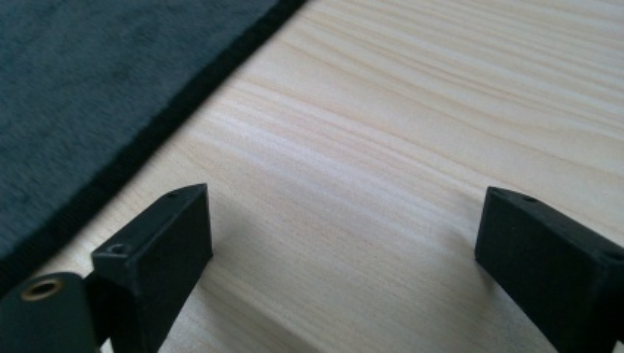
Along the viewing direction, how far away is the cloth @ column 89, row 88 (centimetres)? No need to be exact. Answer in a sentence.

The range from the camera to the cloth @ column 89, row 88 is 13 centimetres.

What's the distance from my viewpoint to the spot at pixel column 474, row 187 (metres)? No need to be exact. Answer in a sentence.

In this image, the depth of the spot at pixel column 474, row 187 is roughly 0.11 metres.

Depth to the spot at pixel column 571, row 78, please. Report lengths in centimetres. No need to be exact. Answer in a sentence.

The estimated depth of the spot at pixel column 571, row 78 from the camera is 14 centimetres.

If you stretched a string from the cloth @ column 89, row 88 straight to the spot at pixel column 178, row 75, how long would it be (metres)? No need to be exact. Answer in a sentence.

Measured in 3D, the distance from the cloth @ column 89, row 88 to the spot at pixel column 178, row 75 is 0.04 metres.

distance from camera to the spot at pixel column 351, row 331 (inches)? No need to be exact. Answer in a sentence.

The camera sees the spot at pixel column 351, row 331 at a depth of 4 inches.

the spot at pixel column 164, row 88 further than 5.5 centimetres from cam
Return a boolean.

true

